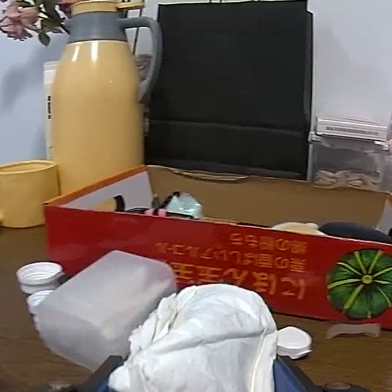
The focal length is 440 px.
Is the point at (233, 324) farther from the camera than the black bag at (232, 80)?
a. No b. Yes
a
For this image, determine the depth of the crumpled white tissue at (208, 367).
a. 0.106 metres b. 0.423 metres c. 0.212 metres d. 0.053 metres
a
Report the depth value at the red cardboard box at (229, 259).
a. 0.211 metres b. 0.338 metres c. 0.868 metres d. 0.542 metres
b
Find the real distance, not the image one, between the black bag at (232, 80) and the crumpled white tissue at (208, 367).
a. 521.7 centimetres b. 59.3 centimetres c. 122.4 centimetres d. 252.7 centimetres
b
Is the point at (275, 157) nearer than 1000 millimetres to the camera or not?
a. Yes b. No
a
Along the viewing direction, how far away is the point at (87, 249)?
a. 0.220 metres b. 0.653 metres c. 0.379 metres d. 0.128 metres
c
